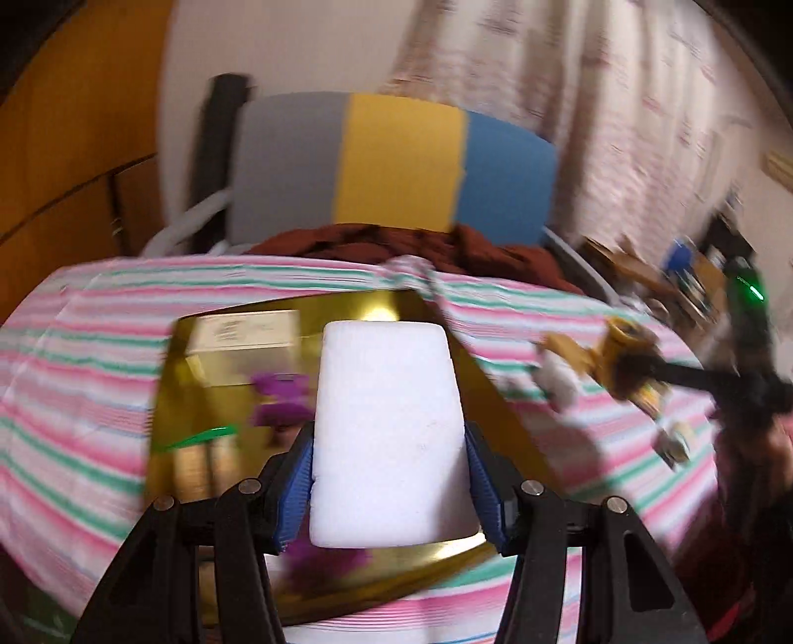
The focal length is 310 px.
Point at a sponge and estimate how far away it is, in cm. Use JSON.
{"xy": [389, 468], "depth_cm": 10.2}
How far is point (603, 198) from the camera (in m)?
0.87
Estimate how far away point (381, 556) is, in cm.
18.4
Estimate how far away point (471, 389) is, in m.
0.28
